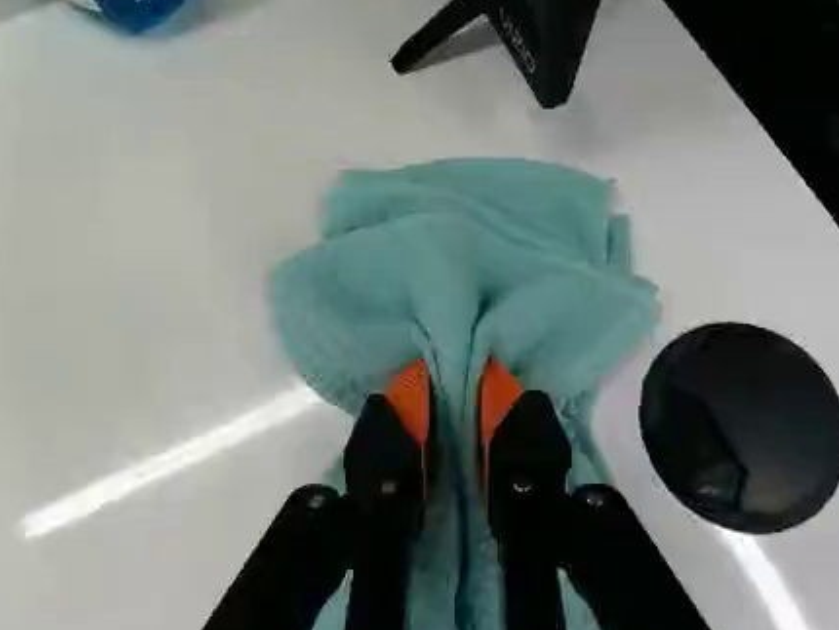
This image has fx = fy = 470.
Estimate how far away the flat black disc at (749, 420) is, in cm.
21.5
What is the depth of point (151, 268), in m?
0.23
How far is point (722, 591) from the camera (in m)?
0.19
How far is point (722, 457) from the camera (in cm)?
19.9
